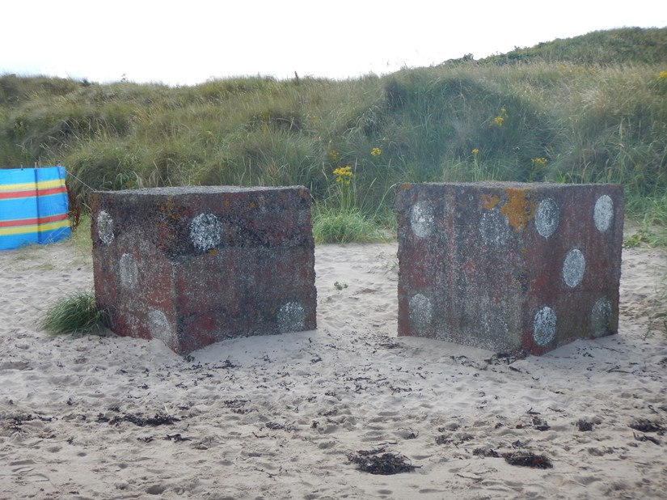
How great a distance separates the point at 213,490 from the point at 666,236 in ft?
16.3

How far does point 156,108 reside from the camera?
13.9 metres

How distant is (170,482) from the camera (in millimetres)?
2432

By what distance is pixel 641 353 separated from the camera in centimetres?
386

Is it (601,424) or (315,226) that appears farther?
(315,226)

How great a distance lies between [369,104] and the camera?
1034cm

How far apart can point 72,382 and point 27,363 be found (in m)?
0.46

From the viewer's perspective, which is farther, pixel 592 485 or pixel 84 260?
pixel 84 260

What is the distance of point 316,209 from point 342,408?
5493mm

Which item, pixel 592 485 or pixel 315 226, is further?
pixel 315 226

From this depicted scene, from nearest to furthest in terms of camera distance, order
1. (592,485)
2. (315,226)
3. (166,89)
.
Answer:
(592,485)
(315,226)
(166,89)

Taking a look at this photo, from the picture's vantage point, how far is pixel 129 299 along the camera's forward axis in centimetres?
422

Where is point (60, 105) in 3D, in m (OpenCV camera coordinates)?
(-5.67, -2.99, 14.85)

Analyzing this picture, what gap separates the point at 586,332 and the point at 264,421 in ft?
6.62

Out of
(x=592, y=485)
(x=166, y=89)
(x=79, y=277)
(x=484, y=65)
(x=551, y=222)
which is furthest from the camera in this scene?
(x=166, y=89)

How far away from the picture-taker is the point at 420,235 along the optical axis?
406cm

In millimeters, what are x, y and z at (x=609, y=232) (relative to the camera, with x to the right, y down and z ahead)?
(1570, -99, 4078)

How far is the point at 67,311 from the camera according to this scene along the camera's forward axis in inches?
177

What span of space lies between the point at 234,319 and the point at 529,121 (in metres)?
6.97

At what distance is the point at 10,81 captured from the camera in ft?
61.4

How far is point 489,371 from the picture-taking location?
3596 millimetres

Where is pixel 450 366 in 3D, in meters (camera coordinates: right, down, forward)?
(0.61, 0.60, 3.70)

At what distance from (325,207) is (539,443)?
19.4ft
